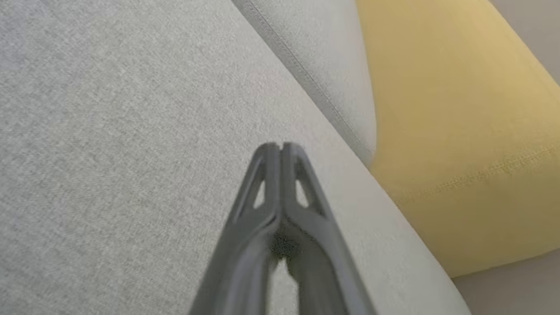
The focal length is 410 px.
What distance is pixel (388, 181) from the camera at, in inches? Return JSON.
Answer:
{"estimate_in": 30.6}
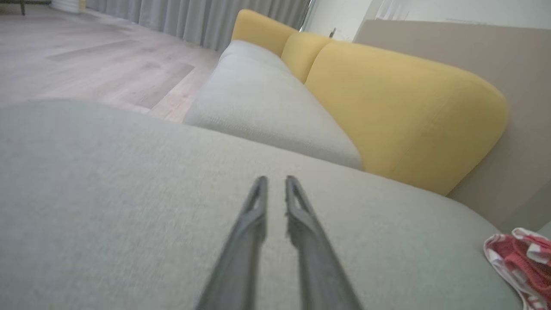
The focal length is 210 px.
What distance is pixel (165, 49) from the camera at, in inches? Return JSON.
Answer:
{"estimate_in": 89.0}
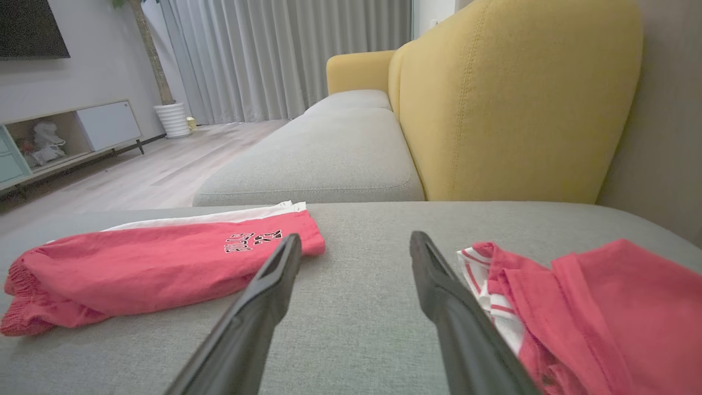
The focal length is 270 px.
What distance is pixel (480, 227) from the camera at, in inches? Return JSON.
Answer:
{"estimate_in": 13.2}
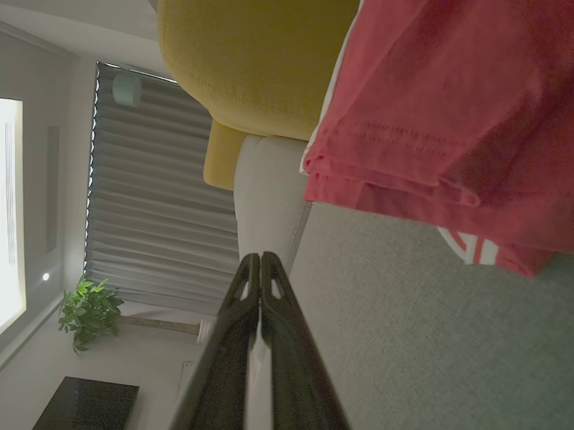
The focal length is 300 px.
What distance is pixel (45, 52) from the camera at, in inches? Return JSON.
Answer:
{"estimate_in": 102.0}
